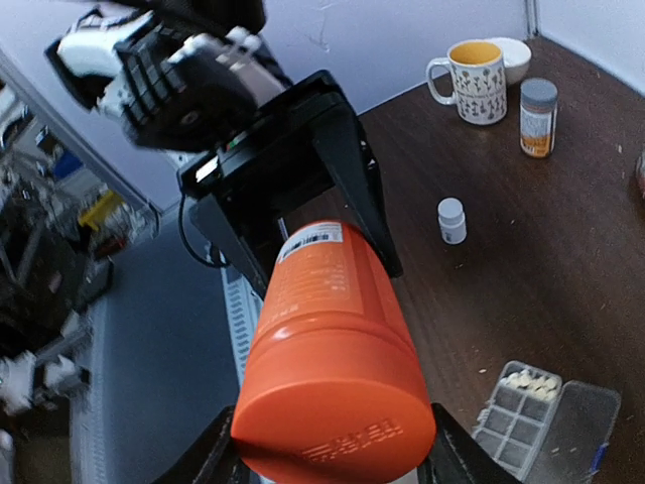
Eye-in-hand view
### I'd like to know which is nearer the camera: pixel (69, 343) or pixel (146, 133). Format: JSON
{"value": "pixel (146, 133)"}

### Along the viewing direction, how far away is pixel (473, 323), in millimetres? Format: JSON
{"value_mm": 356}

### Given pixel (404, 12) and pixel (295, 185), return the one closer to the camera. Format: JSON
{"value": "pixel (295, 185)"}

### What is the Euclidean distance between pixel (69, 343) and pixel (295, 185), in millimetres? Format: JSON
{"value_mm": 762}

